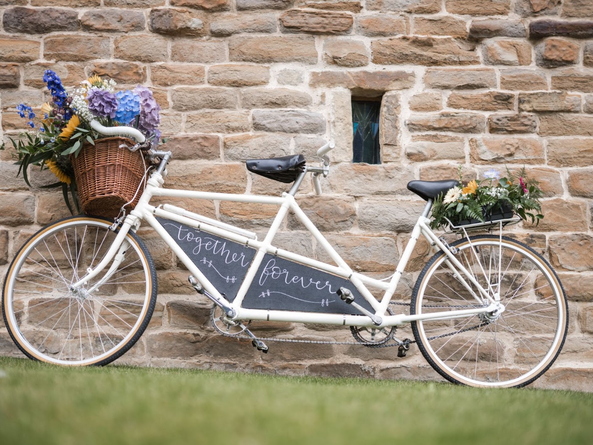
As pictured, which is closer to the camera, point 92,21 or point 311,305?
point 311,305

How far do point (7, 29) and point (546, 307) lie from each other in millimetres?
3873

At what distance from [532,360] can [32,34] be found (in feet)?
12.5

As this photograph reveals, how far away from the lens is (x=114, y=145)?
2.48 m

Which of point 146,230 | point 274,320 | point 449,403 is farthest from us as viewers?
point 146,230

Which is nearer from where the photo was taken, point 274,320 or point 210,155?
point 274,320

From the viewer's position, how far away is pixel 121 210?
8.47 ft

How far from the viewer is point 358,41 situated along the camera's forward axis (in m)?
3.12

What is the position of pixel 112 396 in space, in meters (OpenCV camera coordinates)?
(-0.62, 0.59, 1.58)

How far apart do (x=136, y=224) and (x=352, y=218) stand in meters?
1.31

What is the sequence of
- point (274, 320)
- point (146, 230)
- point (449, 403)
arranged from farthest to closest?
point (146, 230) > point (274, 320) > point (449, 403)

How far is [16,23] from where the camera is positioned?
3.02 m

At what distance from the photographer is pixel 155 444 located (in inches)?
47.8

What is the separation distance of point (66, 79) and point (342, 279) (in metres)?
2.18

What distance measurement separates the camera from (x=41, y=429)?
4.18ft

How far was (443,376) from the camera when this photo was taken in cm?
268

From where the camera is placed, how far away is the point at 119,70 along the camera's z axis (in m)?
3.04

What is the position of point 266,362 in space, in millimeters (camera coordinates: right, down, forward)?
(-181, 856, 2882)

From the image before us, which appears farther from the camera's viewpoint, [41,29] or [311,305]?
[41,29]

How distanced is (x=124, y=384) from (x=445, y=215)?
186 centimetres

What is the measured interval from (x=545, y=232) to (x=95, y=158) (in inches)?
109

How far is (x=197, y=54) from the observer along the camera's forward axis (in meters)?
3.07

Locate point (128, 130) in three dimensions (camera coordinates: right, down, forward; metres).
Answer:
(-0.88, -0.48, 2.44)
